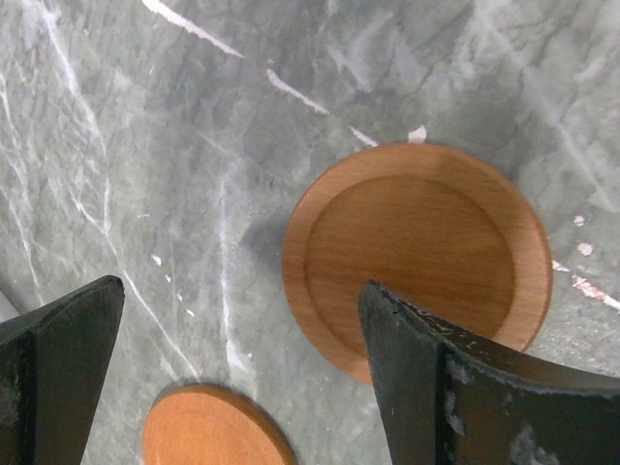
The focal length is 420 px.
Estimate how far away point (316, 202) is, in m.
0.153
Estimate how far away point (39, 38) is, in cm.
21.6
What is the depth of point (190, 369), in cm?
20.7
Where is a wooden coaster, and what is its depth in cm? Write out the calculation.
Location: (412, 218)
Endpoints: (284, 284), (541, 229)
Apparent span = sqrt((541 - 284)^2 + (284 - 229)^2) = 263 px
Actual span: about 8.7 cm
Distance = focal length * actual span / apparent span = 420 * 8.7 / 263 = 13.9 cm
